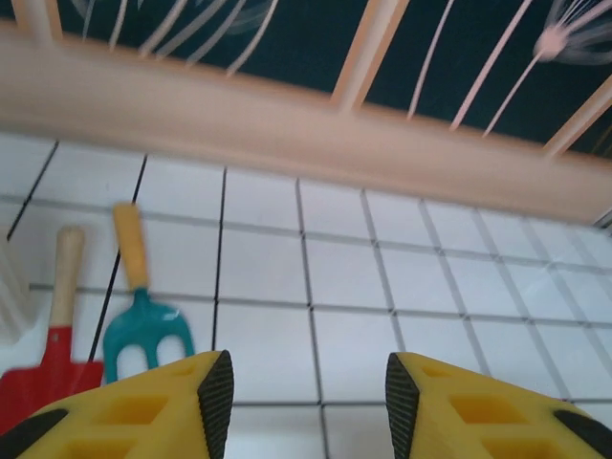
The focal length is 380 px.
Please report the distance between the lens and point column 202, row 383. 2.9 in
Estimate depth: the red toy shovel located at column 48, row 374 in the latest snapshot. 11.3 in
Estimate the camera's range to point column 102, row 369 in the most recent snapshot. 12.0 in
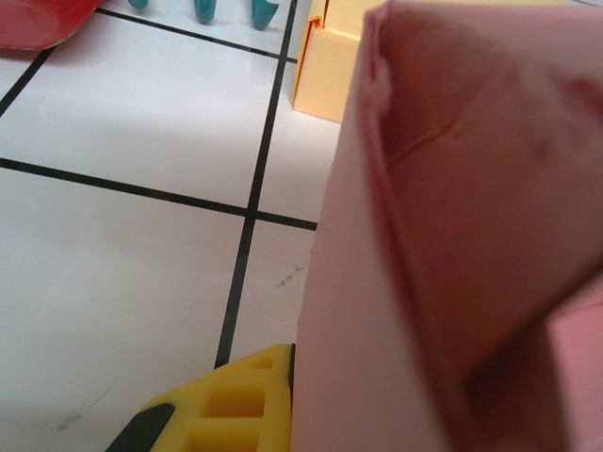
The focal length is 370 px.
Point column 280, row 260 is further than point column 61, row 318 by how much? 1.0 in
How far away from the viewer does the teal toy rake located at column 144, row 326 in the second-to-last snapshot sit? 13.2 in
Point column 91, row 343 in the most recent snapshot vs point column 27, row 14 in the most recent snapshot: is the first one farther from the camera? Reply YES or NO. NO
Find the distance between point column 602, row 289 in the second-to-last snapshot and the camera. 22.9 in
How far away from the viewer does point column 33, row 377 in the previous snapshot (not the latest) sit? 11.3 in
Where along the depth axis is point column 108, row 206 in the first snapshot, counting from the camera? 16.3 in
